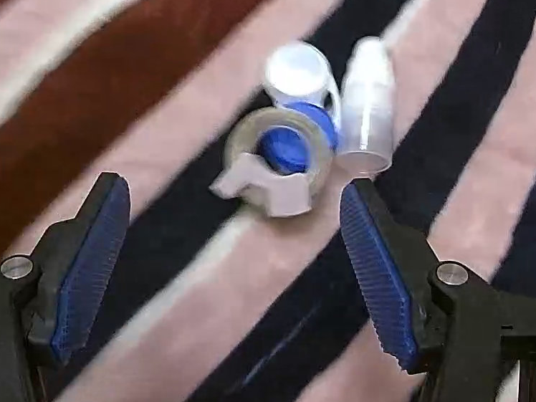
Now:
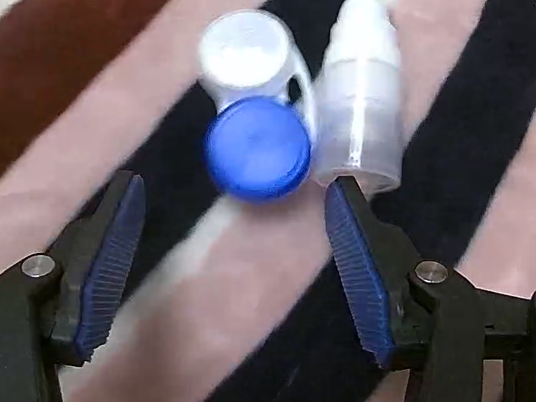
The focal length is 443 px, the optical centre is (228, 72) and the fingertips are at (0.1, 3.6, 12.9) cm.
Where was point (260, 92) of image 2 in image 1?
[306, 99]
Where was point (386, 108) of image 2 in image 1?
[384, 115]
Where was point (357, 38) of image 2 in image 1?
[366, 68]
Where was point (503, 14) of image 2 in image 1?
[474, 52]
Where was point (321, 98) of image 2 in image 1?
[342, 107]
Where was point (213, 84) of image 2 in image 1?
[273, 92]
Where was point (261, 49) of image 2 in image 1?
[309, 70]
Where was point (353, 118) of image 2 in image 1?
[362, 121]
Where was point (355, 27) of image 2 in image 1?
[364, 61]
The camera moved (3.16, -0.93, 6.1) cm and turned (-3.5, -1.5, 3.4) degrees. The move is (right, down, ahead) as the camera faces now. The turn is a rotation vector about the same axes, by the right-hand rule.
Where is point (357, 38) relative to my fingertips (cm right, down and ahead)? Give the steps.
In image 1: (366, 68)
Lens distortion: too large to triangulate
Depth ~ 12.6 cm
Right of the camera = (x - centre x) * depth / focal length = (357 - 228) * 12.6 / 443 = 3.7 cm
Down from the camera = (y - centre y) * depth / focal length = (38 - 72) * 12.6 / 443 = -1.0 cm
From the fingertips = (right, down, depth) - fingertips = (3.7, -1.0, 12.6) - (0.1, 3.6, 12.9) = (3.6, -4.6, -0.3) cm
If I closed now, would that point be between the fingertips? no
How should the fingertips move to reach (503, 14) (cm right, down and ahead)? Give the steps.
In image 1: (474, 52)
Lens distortion: significant, but it mostly cancels in the depth
Without the rotation = (474, 52) rotated by (3.5, 1.5, -3.4) degrees = (488, 9)
Parallax in x = 488 - 503 = -15 px
Pixels from centre = 488 - 228 = 260 px
Depth = (focal length * move right - pixels from centre * move ahead) / parallax = (443 * 3.16 - 260 * 6.1) / (-15) = (1399.88 - 1586) / (-15) = -186.12 / (-15) = 12.4 cm
Right of the camera ~ 9.0 cm
Down from the camera ~ -1.9 cm
From the fingertips = (right, down, depth) - fingertips = (9.0, -1.9, 12.4) - (0.1, 3.6, 12.9) = (8.9, -5.5, -0.5) cm
If I closed now, would that point be between the fingertips? no
